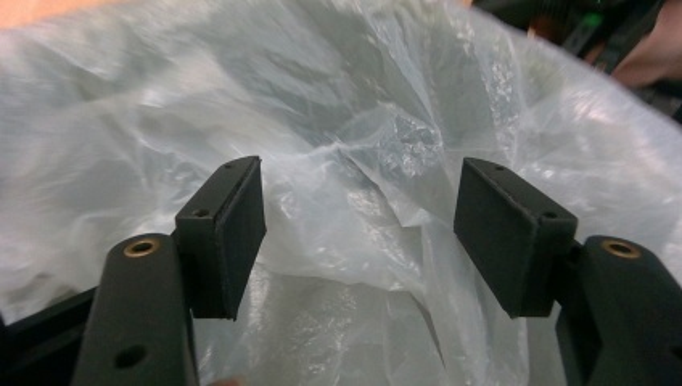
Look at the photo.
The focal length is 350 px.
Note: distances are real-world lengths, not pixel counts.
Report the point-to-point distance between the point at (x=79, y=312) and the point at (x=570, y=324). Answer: 10.0 cm
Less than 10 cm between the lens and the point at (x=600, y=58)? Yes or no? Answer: No
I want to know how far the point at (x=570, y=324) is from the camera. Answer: 7.0 cm
